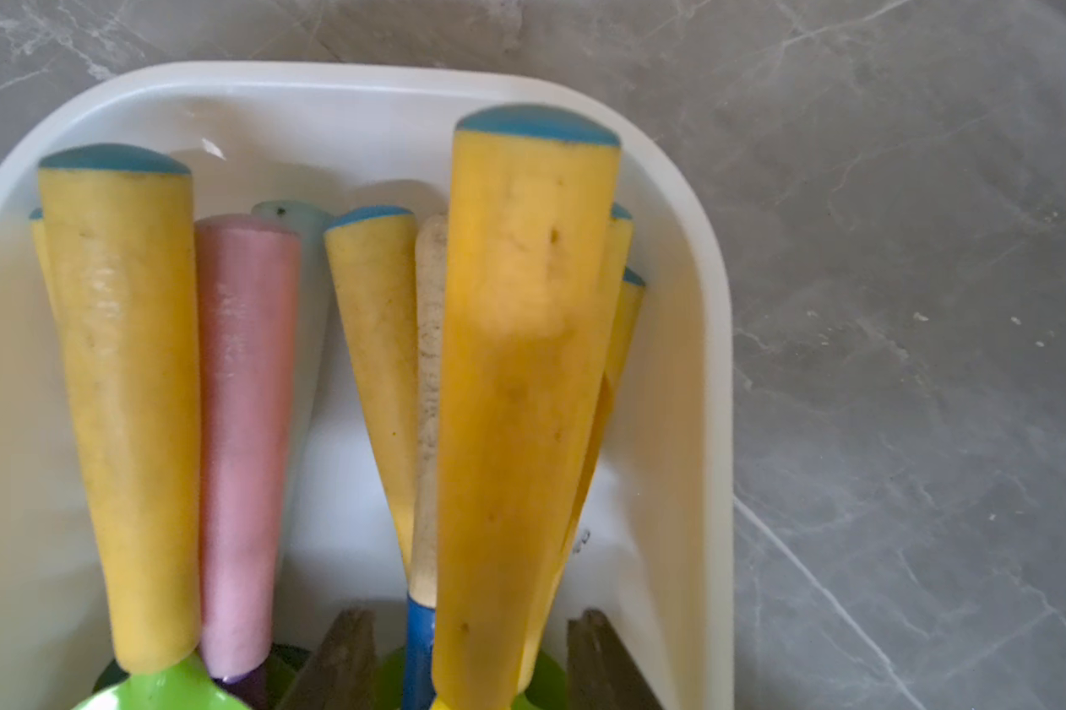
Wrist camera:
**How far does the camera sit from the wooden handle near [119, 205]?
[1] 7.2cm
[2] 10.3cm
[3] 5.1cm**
[2]

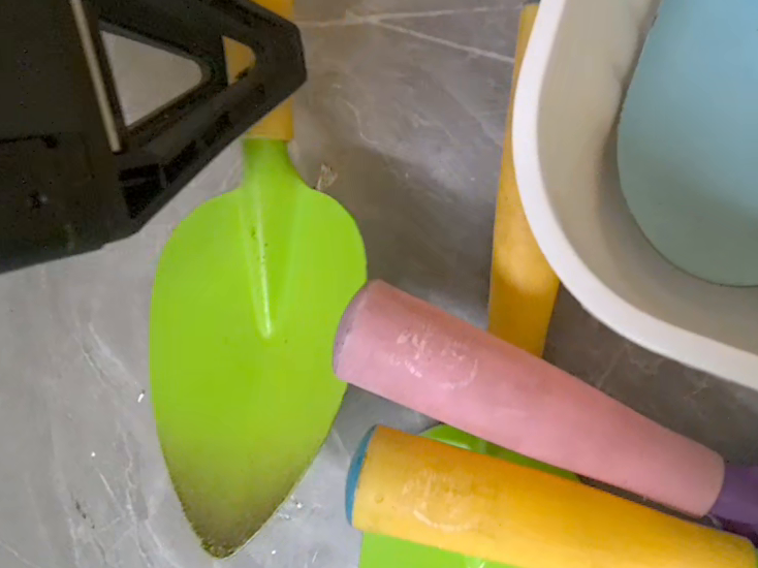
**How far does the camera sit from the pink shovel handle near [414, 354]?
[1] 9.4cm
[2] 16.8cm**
[2]

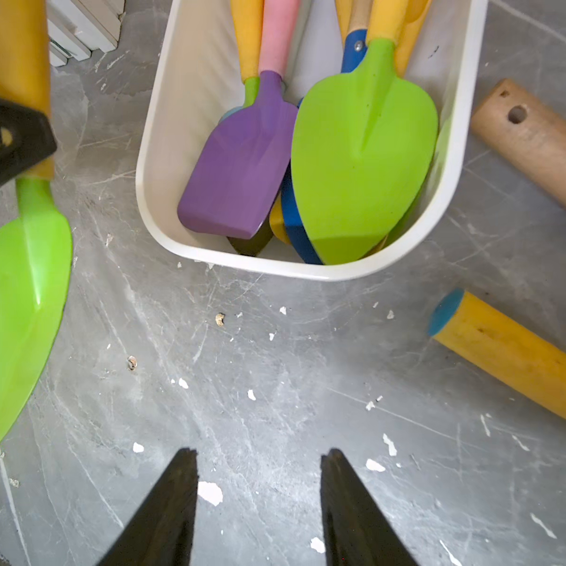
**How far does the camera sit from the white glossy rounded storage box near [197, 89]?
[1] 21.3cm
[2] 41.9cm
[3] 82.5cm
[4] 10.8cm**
[1]

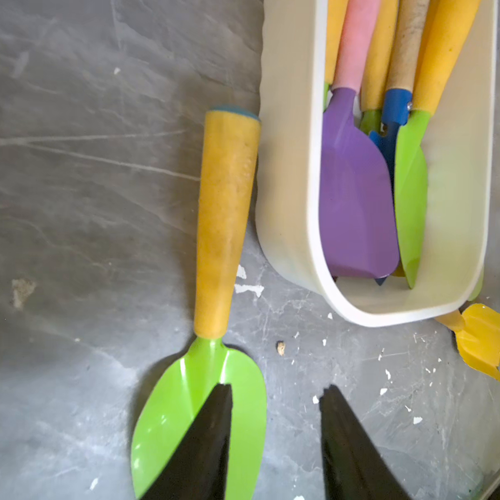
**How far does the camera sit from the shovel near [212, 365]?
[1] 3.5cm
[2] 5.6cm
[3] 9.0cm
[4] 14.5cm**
[4]

